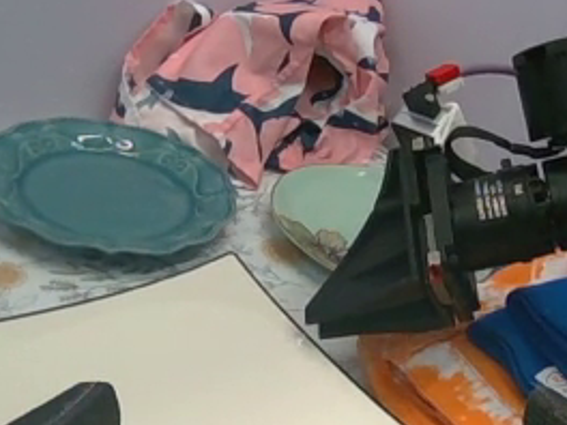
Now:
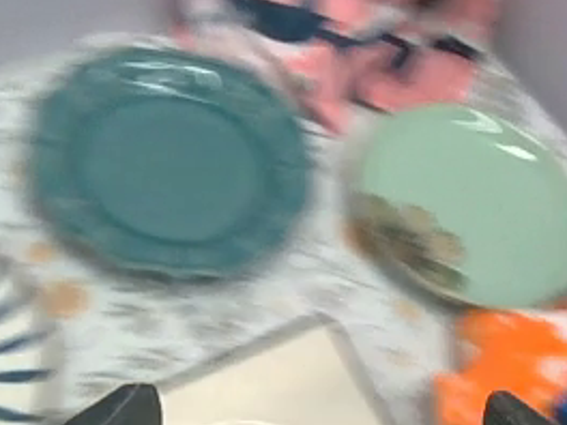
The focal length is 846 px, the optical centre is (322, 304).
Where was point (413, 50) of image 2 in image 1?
[319, 130]
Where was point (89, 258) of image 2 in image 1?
[26, 250]
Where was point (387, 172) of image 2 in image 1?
[303, 206]
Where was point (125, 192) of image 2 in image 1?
[64, 206]
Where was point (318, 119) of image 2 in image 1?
[238, 175]
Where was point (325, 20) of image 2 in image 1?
[241, 96]
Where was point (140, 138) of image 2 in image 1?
[79, 176]
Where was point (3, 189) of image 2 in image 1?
out of view
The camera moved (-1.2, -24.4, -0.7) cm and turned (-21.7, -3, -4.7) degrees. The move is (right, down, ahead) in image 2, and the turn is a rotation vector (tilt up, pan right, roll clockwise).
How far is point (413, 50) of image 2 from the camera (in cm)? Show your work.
In image 1: (319, 130)
Lens distortion: small
Corrected for the turn = (319, 130) rotated by (21.7, 3, 4.7) degrees = (399, -250)
Shift in y = -250 − 50 = -300 px
Pixels from centre = -250 − 304 = -554 px
Depth = (focal length × move down − pixels from centre × move ahead) / shift = (846 × (-24.4) − (-554) × (-0.7)) / (-300) = (-20642.4 − 387.8) / (-300) = -21030.2 / (-300) = 70.1 cm
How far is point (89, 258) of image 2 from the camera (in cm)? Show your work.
In image 1: (26, 250)
Lens distortion: small
Corrected for the turn = (26, 250) rotated by (21.7, 3, 4.7) degrees = (66, -118)
Shift in y = -118 − 258 = -376 px
Pixels from centre = -118 − 304 = -422 px
Depth = (focal length × move down − pixels from centre × move ahead) / shift = (846 × (-24.4) − (-422) × (-0.7)) / (-376) = (-20642.4 − 295.4) / (-376) = -20937.8 / (-376) = 55.7 cm
